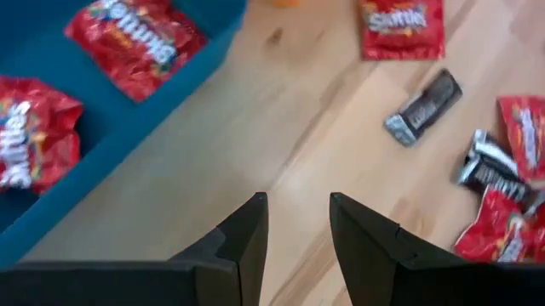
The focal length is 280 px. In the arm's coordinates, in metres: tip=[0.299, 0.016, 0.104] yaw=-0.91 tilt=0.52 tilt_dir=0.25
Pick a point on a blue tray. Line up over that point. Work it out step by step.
Blue tray: at (40, 55)
Where the gripper would land: (257, 197)
Offset right in the picture ≈ -0.156 m
Offset up in the picture ≈ 0.100 m
Picture right, in the arm's axes = (cos(yaw), sin(yaw)) = (cos(-0.91), sin(-0.91)) = (0.614, -0.790)
Picture up, in the arm's axes = (-sin(yaw), cos(yaw)) = (0.790, 0.614)
Move = offset right × picture right + offset up × picture up = -0.156 × (0.614, -0.790) + 0.100 × (0.790, 0.614) = (-0.017, 0.185) m
Target = tip + move = (0.299, 0.016) + (-0.017, 0.185) = (0.282, 0.201) m
Length of the move = √((-0.017)² + 0.185²) = 0.186 m
Already lined up (within 0.02 m)? 0.186 ≥ 0.02, so no
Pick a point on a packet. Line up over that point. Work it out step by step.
Packet: at (404, 26)
Where the gripper would land: (257, 197)
Offset right in the picture ≈ 0.127 m
Offset up in the picture ≈ 0.149 m
Picture right, in the arm's axes = (cos(yaw), sin(yaw)) = (cos(-0.91), sin(-0.91)) = (0.614, -0.790)
Picture up, in the arm's axes = (-sin(yaw), cos(yaw)) = (0.790, 0.614)
Move = offset right × picture right + offset up × picture up = 0.127 × (0.614, -0.790) + 0.149 × (0.790, 0.614) = (0.196, -0.009) m
Target = tip + move = (0.299, 0.016) + (0.196, -0.009) = (0.495, 0.007) m
Length of the move = √(0.196² + (-0.009)²) = 0.196 m
Already lined up (within 0.02 m)? 0.196 ≥ 0.02, so no
